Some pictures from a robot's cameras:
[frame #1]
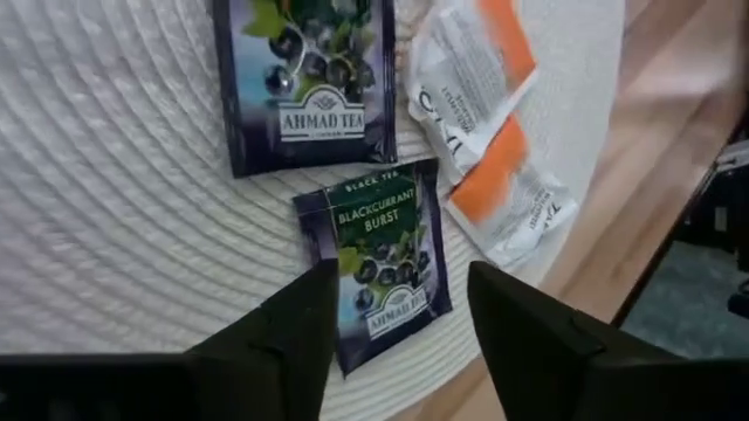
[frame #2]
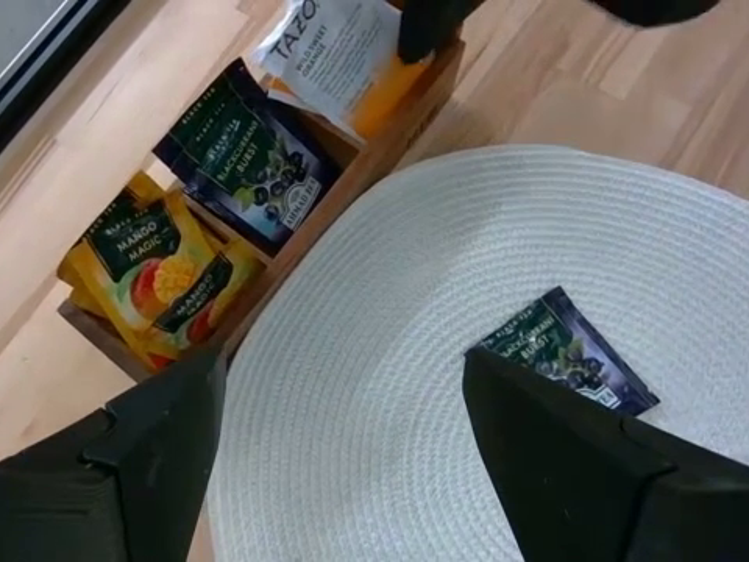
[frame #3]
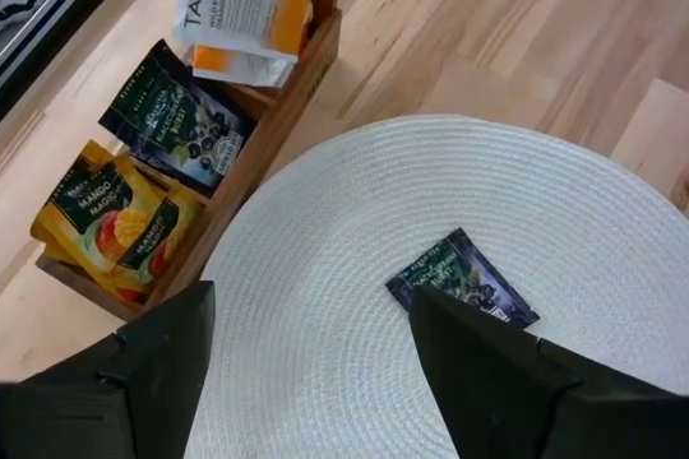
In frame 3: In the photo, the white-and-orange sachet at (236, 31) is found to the left of the gripper.
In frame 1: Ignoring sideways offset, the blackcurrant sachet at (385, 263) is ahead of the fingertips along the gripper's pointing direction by five centimetres.
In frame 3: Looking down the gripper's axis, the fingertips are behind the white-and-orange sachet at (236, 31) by nineteen centimetres.
